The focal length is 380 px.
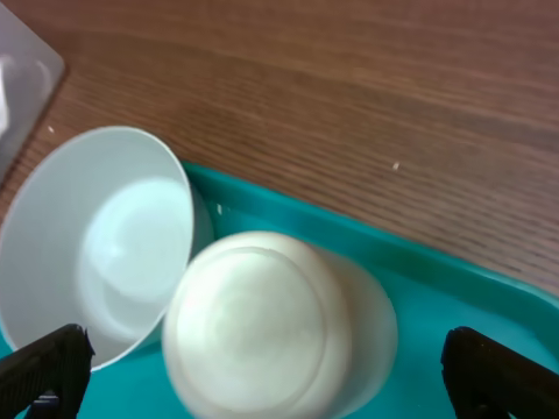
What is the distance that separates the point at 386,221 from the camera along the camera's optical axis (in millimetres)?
187

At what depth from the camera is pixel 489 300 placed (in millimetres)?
157

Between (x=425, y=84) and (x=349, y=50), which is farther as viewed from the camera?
(x=349, y=50)

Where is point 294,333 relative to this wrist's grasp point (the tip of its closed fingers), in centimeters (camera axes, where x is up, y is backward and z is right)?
(0.2, -0.3, 0.7)

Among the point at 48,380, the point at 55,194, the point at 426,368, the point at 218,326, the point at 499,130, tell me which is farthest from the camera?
the point at 55,194

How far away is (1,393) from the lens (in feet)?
0.206

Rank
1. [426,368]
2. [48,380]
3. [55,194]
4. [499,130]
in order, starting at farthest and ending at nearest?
[55,194] → [499,130] → [426,368] → [48,380]

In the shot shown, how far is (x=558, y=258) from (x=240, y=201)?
0.481 feet

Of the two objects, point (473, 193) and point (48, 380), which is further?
point (473, 193)

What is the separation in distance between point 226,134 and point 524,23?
6.66 inches

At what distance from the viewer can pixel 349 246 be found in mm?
180

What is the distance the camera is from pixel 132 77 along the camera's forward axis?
273mm

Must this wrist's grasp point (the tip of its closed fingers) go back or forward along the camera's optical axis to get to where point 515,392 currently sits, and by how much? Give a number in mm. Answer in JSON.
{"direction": "back", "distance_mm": 24}

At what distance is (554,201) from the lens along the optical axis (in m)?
0.167

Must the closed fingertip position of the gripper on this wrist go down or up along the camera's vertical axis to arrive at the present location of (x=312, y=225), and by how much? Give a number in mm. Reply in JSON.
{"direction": "up", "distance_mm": 27}

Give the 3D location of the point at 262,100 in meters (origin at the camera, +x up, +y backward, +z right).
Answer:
(0.067, -0.231, -0.011)

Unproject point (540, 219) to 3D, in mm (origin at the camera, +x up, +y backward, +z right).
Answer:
(-4, -167, 114)

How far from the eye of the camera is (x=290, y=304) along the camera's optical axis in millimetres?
100

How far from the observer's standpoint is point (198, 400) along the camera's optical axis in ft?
0.335

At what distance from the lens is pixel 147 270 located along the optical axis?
0.212 meters

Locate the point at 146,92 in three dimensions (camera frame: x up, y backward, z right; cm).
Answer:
(8.3, -26.4, -9.5)

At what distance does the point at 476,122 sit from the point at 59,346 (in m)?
0.194

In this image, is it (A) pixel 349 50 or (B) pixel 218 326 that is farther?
(A) pixel 349 50

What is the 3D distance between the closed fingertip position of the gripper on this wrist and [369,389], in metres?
0.079

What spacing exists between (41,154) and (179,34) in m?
0.139

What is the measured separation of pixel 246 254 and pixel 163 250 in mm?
120

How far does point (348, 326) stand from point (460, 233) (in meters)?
0.101
